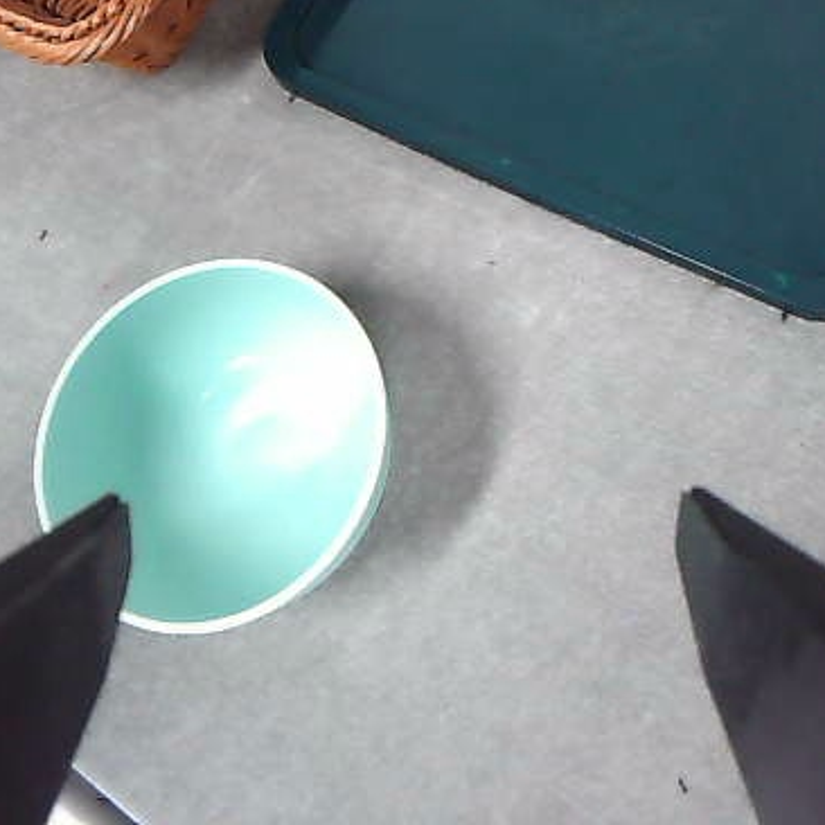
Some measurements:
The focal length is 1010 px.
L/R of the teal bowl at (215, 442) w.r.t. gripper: left
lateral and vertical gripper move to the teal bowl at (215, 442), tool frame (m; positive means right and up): [-0.071, -0.122]
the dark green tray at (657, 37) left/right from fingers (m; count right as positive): +0.097
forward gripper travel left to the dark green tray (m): 0.292
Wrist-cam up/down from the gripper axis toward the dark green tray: up
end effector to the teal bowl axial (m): 0.228
